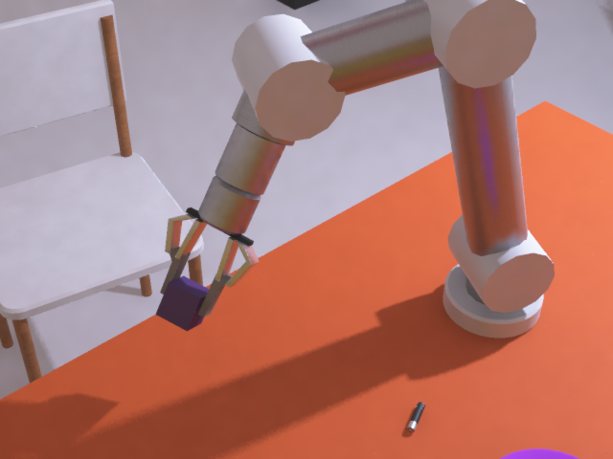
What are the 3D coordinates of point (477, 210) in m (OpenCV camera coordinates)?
(0.216, -0.024, 1.170)

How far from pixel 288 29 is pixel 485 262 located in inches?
15.92

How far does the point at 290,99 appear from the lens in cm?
103.9

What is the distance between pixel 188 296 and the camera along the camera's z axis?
1.130 metres

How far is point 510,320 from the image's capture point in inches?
49.68

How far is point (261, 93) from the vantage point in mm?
1023

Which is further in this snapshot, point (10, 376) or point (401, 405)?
point (10, 376)

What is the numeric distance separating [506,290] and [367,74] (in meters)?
0.381

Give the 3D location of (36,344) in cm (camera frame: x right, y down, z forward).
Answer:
(-68.7, 29.4, 236.6)

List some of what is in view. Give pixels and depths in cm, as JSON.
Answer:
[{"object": "cube", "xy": [182, 303], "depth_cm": 113.3}]

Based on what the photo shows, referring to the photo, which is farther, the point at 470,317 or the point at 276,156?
the point at 470,317

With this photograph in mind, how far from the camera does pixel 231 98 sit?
3.289 meters

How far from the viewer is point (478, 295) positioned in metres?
1.281

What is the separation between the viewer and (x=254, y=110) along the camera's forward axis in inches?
41.57

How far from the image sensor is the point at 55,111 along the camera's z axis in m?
2.057

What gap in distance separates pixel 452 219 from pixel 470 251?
0.242 m

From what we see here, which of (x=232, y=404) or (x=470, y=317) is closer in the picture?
(x=232, y=404)

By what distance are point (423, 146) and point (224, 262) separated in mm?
2022
